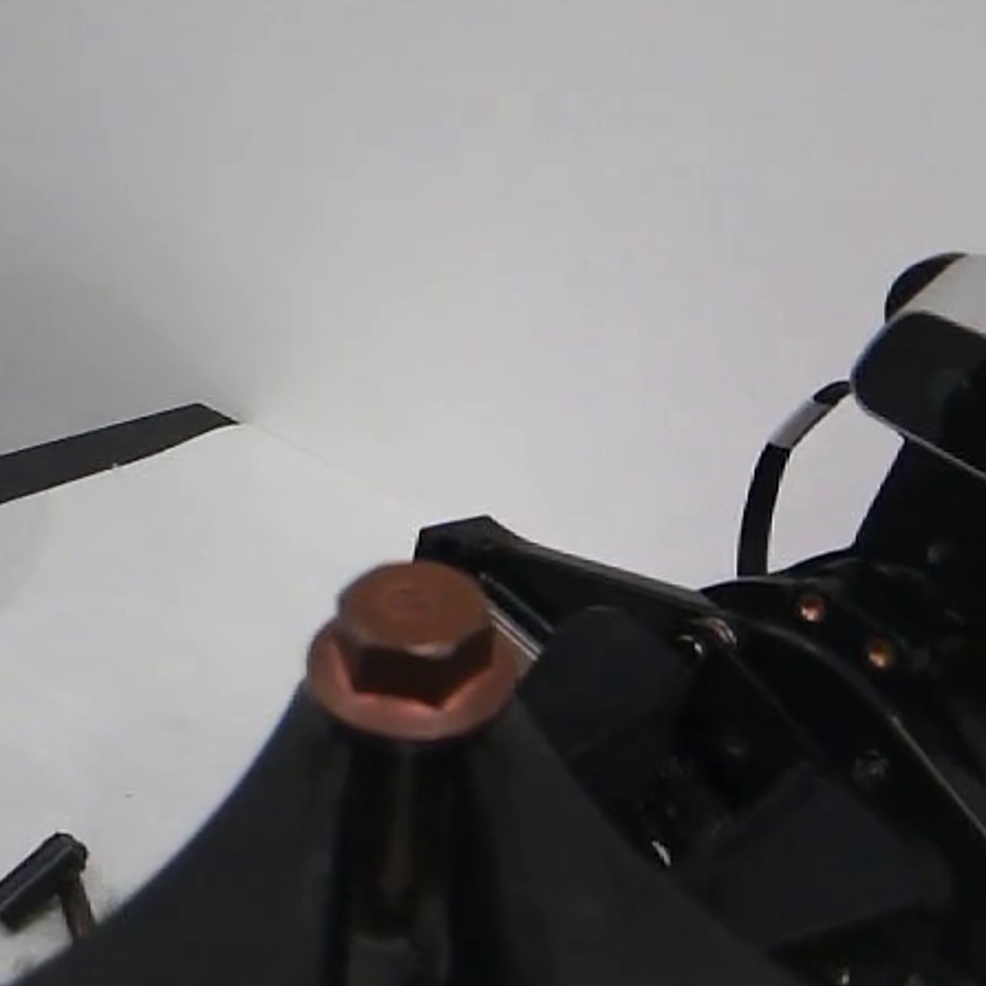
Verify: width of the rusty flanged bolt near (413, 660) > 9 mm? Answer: Yep.
